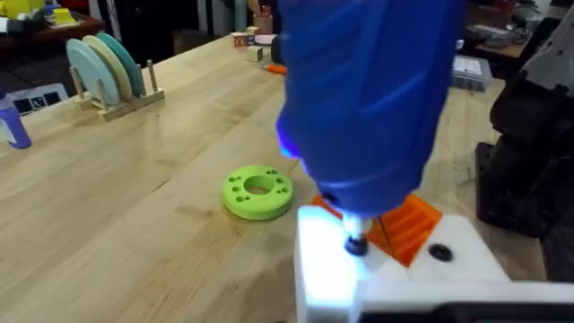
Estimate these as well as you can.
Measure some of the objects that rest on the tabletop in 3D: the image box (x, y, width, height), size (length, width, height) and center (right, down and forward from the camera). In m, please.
1. green round disc: [222, 165, 71, 56]; [0.085, 0.079, 0.021]; [-0.037, 0.042, 0.408] m

